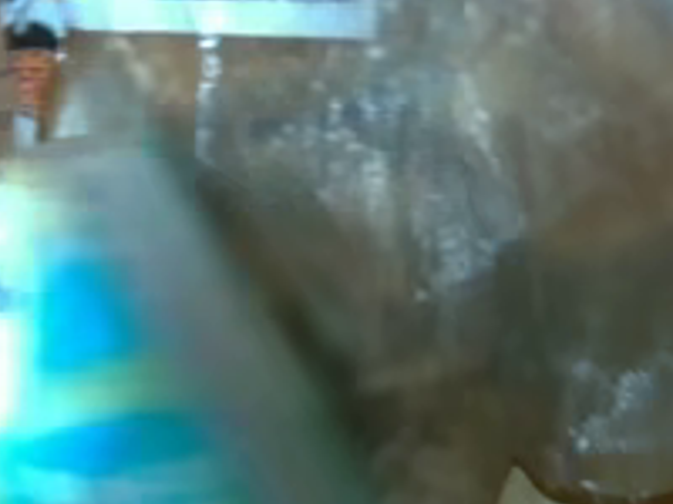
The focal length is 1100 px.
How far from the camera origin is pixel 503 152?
0.435 feet

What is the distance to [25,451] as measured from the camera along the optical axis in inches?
4.63

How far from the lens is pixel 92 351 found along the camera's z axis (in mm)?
118

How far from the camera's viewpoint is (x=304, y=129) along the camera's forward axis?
0.137 m

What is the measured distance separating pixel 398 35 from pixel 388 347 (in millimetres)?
38

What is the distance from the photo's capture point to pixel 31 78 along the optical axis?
0.173 meters

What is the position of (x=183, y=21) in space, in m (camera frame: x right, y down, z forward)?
(-0.019, -0.028, 0.138)

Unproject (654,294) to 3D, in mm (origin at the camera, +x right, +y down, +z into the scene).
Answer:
(37, 5, 132)

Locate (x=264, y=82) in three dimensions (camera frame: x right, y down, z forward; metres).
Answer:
(-0.009, -0.021, 0.137)

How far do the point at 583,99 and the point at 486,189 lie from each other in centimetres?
1.5

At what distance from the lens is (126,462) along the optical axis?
0.118 m

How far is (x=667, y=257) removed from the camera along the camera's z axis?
0.430 feet

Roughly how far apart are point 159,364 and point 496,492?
0.049m

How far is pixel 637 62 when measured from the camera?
0.417ft

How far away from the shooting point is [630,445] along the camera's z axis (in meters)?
0.136
